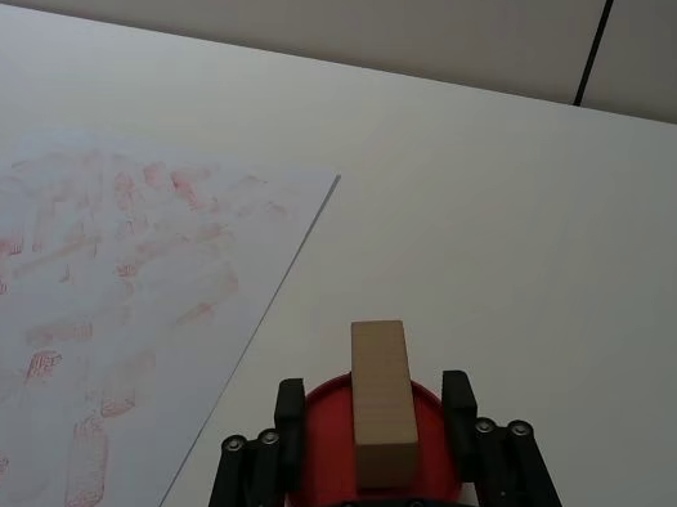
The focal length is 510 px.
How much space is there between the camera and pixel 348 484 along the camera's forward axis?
0.161 meters

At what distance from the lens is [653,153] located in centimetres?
31.4

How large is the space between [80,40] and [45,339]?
34.0cm

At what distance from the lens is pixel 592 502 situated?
0.169 meters

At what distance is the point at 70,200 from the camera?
0.294 m

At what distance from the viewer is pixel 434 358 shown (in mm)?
215

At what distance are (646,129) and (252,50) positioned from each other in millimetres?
310

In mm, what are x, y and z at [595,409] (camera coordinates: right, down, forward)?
(102, 62, 195)

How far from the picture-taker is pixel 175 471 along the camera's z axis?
0.594ft

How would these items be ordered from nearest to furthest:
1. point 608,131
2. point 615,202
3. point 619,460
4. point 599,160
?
point 619,460 < point 615,202 < point 599,160 < point 608,131

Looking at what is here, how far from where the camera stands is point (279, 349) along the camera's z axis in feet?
0.720

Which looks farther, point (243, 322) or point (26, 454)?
point (243, 322)

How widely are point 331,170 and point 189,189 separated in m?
0.084

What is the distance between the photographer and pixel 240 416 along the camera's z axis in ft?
0.646

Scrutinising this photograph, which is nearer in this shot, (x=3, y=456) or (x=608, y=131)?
(x=3, y=456)

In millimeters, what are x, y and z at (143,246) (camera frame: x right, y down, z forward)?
(-100, -4, 265)

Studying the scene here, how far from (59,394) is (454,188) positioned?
22.2 centimetres

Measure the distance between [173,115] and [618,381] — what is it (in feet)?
1.044

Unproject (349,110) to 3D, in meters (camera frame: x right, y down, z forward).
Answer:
(0.008, -0.102, 0.361)

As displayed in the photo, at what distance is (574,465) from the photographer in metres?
0.179

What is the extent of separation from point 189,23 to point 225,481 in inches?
16.95

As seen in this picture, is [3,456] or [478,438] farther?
[3,456]

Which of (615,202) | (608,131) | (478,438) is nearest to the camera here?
(478,438)
